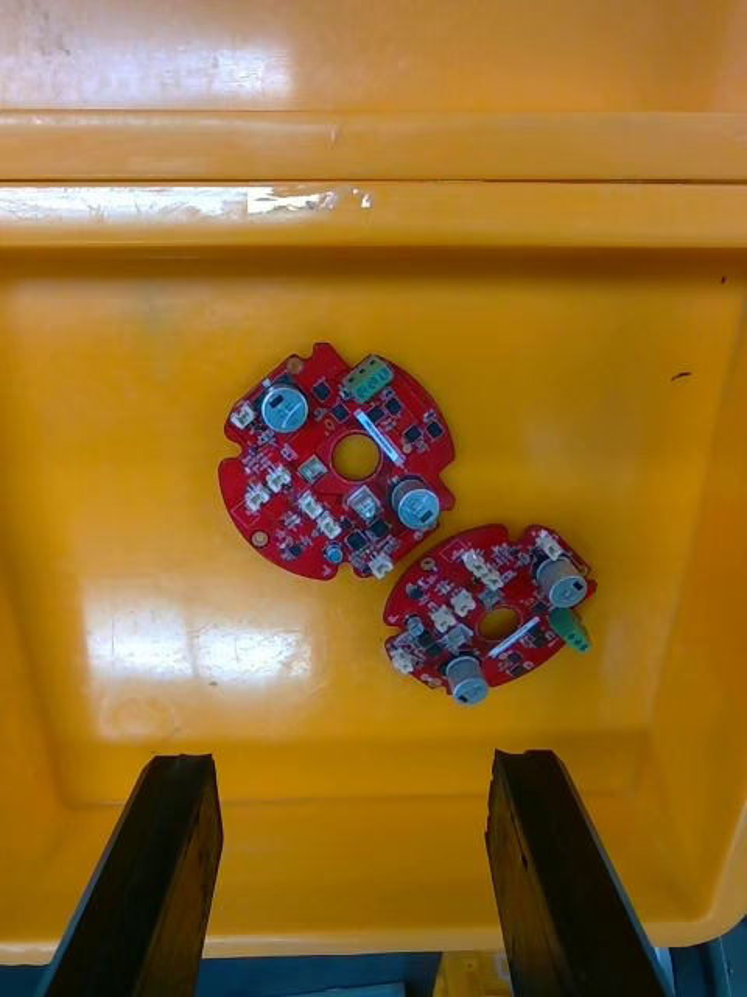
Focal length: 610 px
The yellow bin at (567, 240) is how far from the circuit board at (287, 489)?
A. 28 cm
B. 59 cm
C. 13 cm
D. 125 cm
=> C. 13 cm
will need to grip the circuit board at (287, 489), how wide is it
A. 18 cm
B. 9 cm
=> B. 9 cm
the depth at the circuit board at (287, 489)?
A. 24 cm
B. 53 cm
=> A. 24 cm
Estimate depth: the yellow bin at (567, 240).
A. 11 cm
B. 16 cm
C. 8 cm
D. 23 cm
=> B. 16 cm
